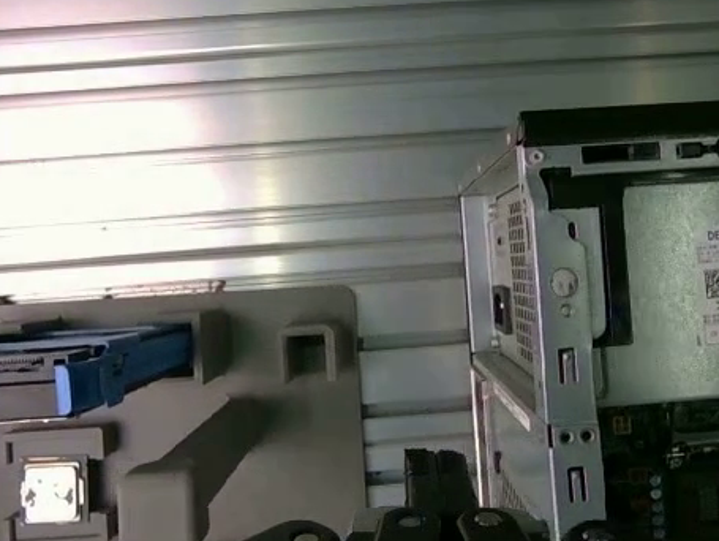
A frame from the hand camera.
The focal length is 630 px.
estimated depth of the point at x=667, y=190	21.0 cm
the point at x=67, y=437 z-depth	36.6 cm
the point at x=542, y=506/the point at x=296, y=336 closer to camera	The point at x=542, y=506
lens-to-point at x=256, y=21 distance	37.7 cm
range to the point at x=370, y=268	37.6 cm
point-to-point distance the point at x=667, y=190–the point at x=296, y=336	20.0 cm
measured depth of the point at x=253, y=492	37.4 cm
